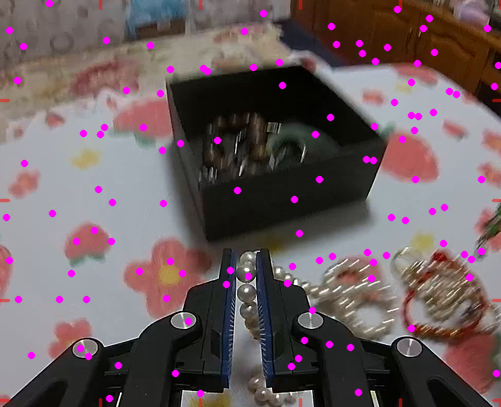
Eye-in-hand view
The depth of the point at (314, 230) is 216 mm.
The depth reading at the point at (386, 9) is 1284 mm.
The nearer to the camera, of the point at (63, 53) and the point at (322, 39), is the point at (63, 53).
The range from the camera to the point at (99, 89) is 924 mm.
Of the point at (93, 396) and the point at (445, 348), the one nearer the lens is the point at (93, 396).
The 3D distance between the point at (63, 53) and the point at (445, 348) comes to 2203 mm.
